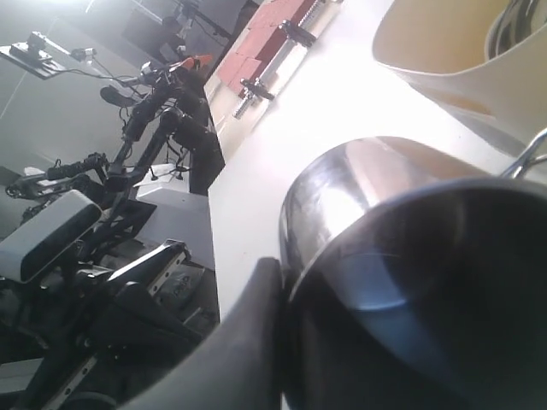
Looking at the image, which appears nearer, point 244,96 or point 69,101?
point 244,96

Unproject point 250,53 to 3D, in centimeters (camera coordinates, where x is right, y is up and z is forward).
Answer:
(-7.1, 43.2, 138.0)

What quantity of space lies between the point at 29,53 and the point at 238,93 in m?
0.830

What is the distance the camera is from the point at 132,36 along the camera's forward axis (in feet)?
10.437

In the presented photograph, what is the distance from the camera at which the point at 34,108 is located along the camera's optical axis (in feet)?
10.024

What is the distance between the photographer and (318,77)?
85.7 cm

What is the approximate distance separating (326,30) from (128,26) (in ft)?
8.514

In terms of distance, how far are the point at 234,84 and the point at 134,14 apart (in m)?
2.219

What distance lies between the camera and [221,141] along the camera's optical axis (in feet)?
3.758

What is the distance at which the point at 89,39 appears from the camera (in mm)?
3111

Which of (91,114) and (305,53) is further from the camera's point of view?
(91,114)

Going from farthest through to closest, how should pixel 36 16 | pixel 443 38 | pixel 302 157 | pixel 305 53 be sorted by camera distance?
pixel 36 16
pixel 305 53
pixel 302 157
pixel 443 38

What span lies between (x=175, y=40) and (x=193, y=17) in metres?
0.223

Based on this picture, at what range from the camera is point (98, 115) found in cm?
318.7

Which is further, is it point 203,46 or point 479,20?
point 203,46

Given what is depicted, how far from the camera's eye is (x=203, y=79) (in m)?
1.751

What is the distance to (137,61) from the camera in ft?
10.576

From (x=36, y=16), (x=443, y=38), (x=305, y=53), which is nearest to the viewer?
(x=443, y=38)

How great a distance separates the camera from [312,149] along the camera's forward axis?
680 mm

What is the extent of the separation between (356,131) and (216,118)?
2.624 feet

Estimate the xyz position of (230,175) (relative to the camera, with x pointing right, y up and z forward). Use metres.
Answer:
(-0.094, 0.022, 0.937)

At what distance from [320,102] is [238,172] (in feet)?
0.777

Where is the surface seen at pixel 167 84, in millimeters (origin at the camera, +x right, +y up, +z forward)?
(-334, 321, 1350)
